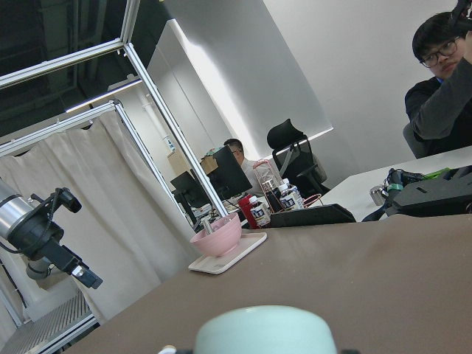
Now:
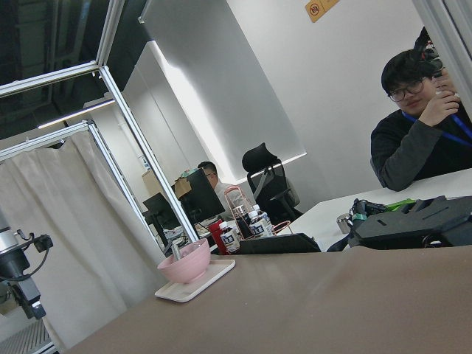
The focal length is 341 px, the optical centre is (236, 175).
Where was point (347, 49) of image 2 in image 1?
[376, 15]
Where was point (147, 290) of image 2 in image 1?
[178, 265]
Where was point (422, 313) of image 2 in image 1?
out of view
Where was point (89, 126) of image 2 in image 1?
[116, 106]
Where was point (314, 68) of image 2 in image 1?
[341, 37]
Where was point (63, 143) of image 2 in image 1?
[91, 124]
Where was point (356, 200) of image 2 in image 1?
[391, 170]
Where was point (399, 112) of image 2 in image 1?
[434, 79]
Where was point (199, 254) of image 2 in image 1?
[230, 227]
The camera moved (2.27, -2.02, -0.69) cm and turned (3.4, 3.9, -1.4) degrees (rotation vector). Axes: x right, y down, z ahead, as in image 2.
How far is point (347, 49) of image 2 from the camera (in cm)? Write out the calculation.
Same point in image 1: (376, 15)
Lens distortion: small
With the camera's turn undone = (376, 15) rotated by (-3.4, -3.9, 1.4) degrees = (350, 46)
Shift in x = 350 - 347 = 3 px, too small to triangulate
Depth by eye ≈ 257.1 cm
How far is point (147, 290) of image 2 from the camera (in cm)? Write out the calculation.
Same point in image 1: (178, 265)
Lens distortion: small
With the camera's turn undone = (178, 265) rotated by (-3.4, -3.9, 1.4) degrees = (150, 287)
Shift in x = 150 - 147 = 3 px, too small to triangulate
Depth by eye ≈ 187.0 cm
